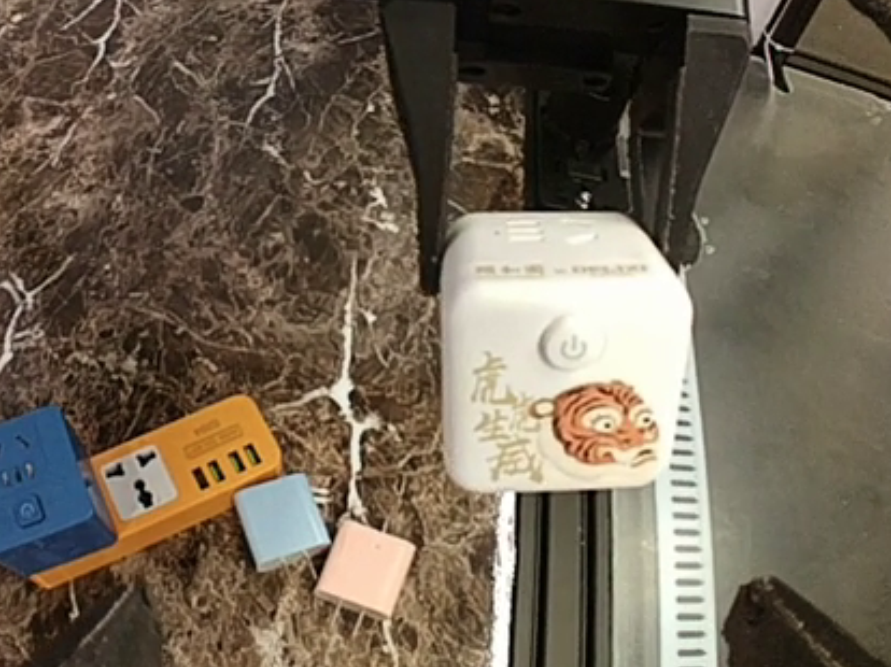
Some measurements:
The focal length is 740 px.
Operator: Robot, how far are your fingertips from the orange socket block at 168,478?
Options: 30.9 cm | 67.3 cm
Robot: 30.9 cm
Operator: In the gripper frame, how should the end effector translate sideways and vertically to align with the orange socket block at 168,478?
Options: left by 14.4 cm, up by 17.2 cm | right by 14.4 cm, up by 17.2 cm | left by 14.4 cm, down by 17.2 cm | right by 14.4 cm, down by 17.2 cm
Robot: left by 14.4 cm, down by 17.2 cm
